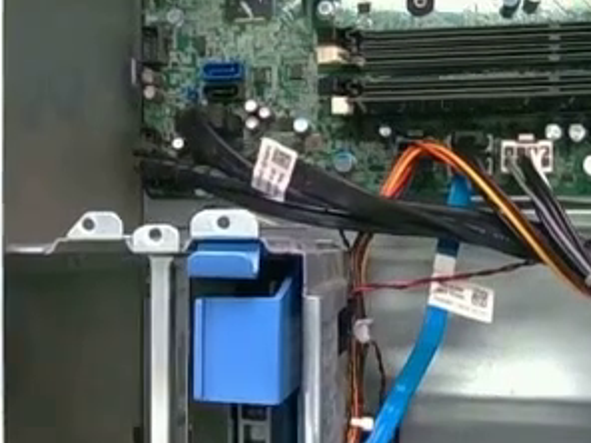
Along the camera's viewing axis, the spot at (506, 364) is 339 millimetres out.
Along the camera's viewing axis, the spot at (288, 182) is 269 millimetres out.
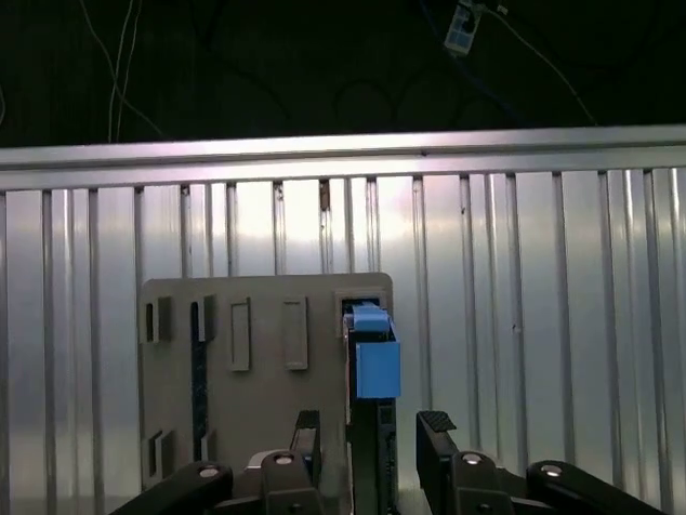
Along the camera's viewing axis, the spot at (520, 172) is 369 millimetres out.
Along the camera's viewing axis, the spot at (116, 128) is 1219 millimetres out.
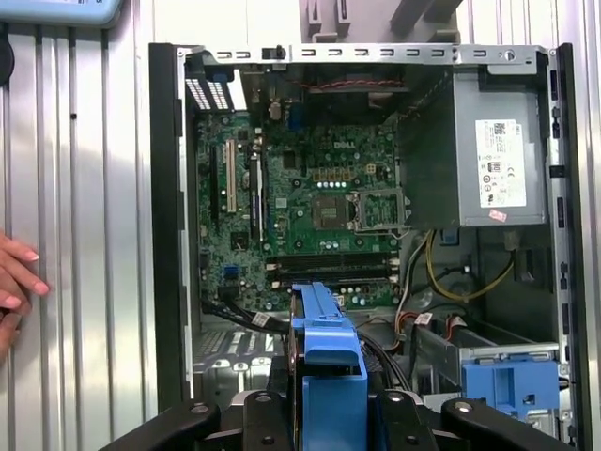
Along the camera's viewing axis, the spot at (242, 320) is 392 millimetres out.
Along the camera's viewing axis, the spot at (583, 260) is 313 millimetres out.
